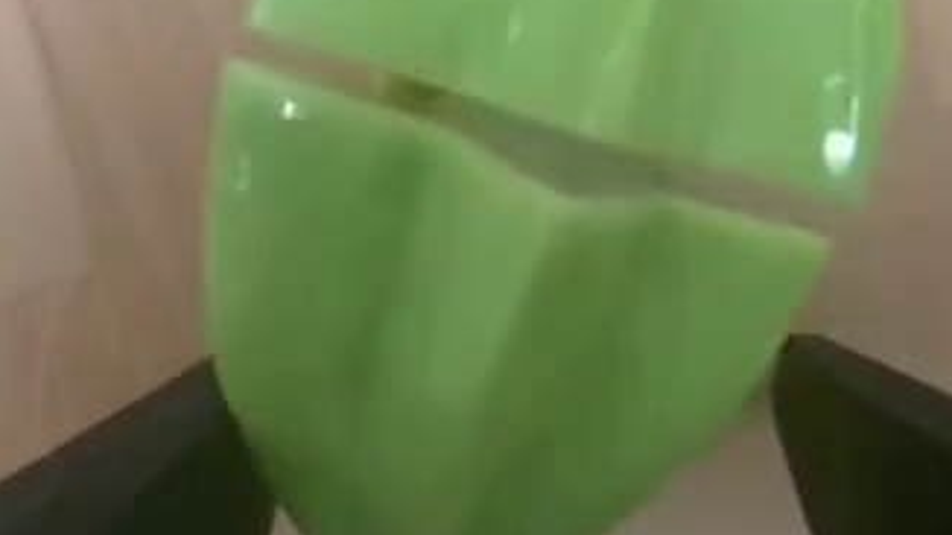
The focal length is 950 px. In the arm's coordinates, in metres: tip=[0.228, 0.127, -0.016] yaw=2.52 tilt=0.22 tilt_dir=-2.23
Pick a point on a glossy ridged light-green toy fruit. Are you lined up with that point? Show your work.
Glossy ridged light-green toy fruit: at (506, 165)
Where the gripper would land: (551, 376)
Error right in the image ≈ -0.007 m
Error up in the image ≈ 0.027 m
Image right, in the arm's axes = (cos(yaw), sin(yaw)) = (cos(2.52), sin(2.52)) = (-0.813, 0.582)
Image up, in the arm's axes = (-sin(yaw), cos(yaw)) = (-0.582, -0.813)
Move = error right × image right + error up × image up = -0.007 × (-0.813, 0.582) + 0.027 × (-0.582, -0.813) = (-0.010, -0.026) m
Target = tip + move = (0.228, 0.127) + (-0.010, -0.026) = (0.218, 0.101) m
Length of the move = √((-0.010)² + (-0.026)²) = 0.028 m
Lined up (within 0.02 m)? 0.028 ≥ 0.02, so no
